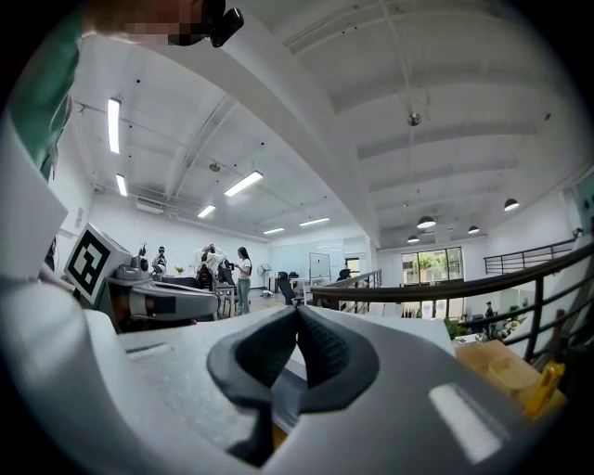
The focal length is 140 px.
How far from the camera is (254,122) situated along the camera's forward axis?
6.757ft

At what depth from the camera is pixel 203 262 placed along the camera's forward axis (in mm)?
2001

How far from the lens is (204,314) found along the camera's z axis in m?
0.153

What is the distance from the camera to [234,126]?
206.5 cm

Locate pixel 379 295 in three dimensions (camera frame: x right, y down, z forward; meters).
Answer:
(0.460, 0.330, 0.681)

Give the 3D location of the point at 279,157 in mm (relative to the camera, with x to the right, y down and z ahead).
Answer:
(-371, -1739, 2804)

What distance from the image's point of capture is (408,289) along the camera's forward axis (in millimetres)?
609

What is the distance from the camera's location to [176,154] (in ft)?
7.256

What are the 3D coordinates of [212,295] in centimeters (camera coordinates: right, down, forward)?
(-11.6, 8.1, 16.6)

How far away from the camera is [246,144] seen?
2.456 m

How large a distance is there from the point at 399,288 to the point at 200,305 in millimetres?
877

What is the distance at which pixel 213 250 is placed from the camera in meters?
2.184

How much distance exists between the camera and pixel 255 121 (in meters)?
2.049
